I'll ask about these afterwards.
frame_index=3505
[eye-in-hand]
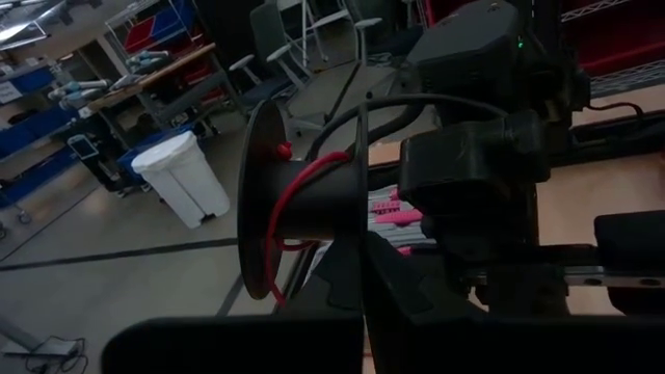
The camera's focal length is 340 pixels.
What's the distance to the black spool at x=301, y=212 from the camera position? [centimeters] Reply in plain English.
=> The range from the camera to the black spool at x=301, y=212 is 12 centimetres.
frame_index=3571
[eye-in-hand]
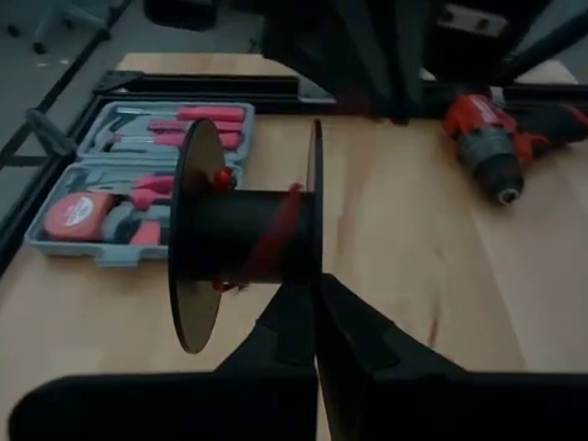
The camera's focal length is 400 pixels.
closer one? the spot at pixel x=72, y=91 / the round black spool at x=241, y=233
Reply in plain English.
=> The spot at pixel x=72, y=91 and the round black spool at x=241, y=233 differ in depth, and the closer of them is the round black spool at x=241, y=233.
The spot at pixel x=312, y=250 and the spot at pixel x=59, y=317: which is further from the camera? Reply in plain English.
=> Between the spot at pixel x=312, y=250 and the spot at pixel x=59, y=317, the more distant from the lens is the spot at pixel x=59, y=317.
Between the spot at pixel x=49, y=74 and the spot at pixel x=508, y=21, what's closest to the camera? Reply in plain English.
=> Comparing how far the spot at pixel x=49, y=74 and the spot at pixel x=508, y=21 are from the camera, the nearer is the spot at pixel x=508, y=21.
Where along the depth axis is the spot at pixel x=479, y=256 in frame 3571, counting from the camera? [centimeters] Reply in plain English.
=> In camera coordinates, the spot at pixel x=479, y=256 in frame 3571 has a depth of 40 centimetres.
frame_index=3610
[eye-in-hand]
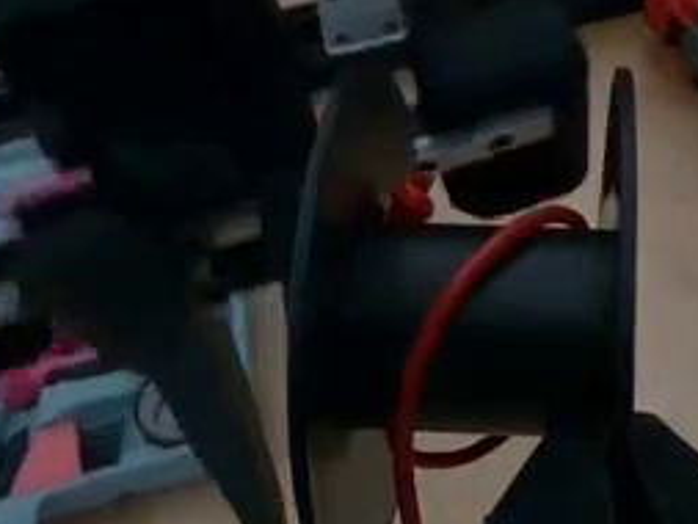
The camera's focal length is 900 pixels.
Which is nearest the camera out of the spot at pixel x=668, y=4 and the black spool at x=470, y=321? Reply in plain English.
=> Comparing the spot at pixel x=668, y=4 with the black spool at x=470, y=321, the nearer to the camera is the black spool at x=470, y=321.
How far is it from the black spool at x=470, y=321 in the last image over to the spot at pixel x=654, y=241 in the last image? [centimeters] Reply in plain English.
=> distance from the black spool at x=470, y=321 in the last image to the spot at pixel x=654, y=241 in the last image is roughly 33 centimetres
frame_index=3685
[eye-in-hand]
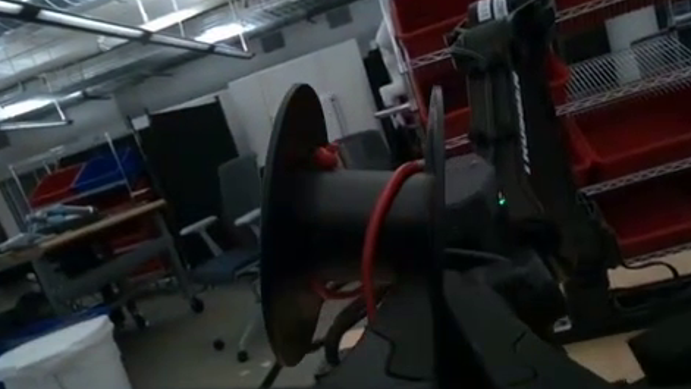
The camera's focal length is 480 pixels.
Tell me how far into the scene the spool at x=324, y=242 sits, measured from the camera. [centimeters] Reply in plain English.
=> The depth at the spool at x=324, y=242 is 12 centimetres.
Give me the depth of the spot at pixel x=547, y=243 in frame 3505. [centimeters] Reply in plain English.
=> The spot at pixel x=547, y=243 in frame 3505 sits 40 centimetres from the camera.
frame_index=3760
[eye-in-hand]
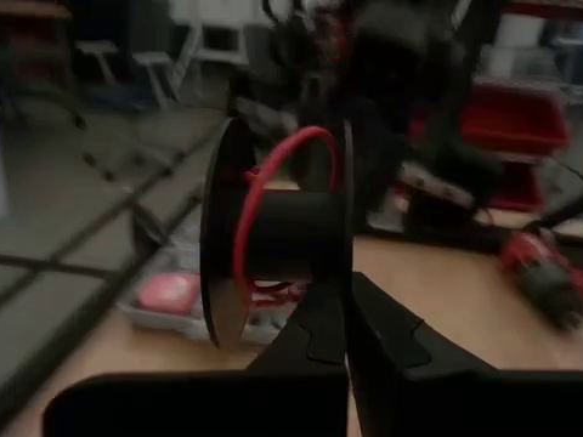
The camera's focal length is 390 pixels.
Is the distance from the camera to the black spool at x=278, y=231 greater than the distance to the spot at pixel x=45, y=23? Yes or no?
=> No.
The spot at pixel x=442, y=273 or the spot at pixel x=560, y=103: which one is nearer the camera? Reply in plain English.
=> Between the spot at pixel x=442, y=273 and the spot at pixel x=560, y=103, the one that comes first in depth is the spot at pixel x=442, y=273.
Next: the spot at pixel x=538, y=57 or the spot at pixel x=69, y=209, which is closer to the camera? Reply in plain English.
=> Out of the spot at pixel x=538, y=57 and the spot at pixel x=69, y=209, closest to the camera is the spot at pixel x=538, y=57.
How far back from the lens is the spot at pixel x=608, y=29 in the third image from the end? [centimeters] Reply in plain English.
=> The camera sees the spot at pixel x=608, y=29 in the third image from the end at a depth of 55 centimetres.
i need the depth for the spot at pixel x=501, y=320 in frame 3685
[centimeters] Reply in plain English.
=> The depth at the spot at pixel x=501, y=320 in frame 3685 is 8 centimetres.
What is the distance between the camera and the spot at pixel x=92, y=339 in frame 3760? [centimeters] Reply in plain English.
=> As far as I can tell, the spot at pixel x=92, y=339 in frame 3760 is 39 centimetres from the camera.
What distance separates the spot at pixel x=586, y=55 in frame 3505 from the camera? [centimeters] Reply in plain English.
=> Relative to the camera, the spot at pixel x=586, y=55 in frame 3505 sits at a depth of 157 centimetres.
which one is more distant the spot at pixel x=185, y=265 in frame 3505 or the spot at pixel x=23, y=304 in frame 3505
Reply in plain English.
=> In terms of distance to the camera, between the spot at pixel x=185, y=265 in frame 3505 and the spot at pixel x=23, y=304 in frame 3505 the larger belongs to the spot at pixel x=23, y=304 in frame 3505.
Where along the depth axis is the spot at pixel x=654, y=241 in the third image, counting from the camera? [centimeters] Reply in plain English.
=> The camera's distance to the spot at pixel x=654, y=241 in the third image comes out to 41 centimetres.
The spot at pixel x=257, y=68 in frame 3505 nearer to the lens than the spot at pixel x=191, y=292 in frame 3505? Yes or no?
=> No.
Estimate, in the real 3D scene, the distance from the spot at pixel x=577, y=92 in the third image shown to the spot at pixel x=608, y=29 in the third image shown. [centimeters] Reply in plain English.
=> The spot at pixel x=577, y=92 in the third image shown and the spot at pixel x=608, y=29 in the third image shown are 37 centimetres apart.
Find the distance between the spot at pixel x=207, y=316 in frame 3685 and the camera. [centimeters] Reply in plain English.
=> The depth of the spot at pixel x=207, y=316 in frame 3685 is 393 centimetres.
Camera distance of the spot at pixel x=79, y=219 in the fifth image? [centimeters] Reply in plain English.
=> In camera coordinates, the spot at pixel x=79, y=219 in the fifth image has a depth of 226 centimetres.
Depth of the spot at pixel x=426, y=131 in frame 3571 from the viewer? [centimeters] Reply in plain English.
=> Looking through the camera, the spot at pixel x=426, y=131 in frame 3571 is about 54 centimetres away.
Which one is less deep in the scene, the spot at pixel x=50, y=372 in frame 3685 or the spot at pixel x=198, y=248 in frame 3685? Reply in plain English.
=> Out of the spot at pixel x=50, y=372 in frame 3685 and the spot at pixel x=198, y=248 in frame 3685, closest to the camera is the spot at pixel x=50, y=372 in frame 3685.
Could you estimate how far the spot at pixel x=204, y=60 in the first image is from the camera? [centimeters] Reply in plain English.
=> The spot at pixel x=204, y=60 in the first image appears at a camera distance of 372 centimetres.
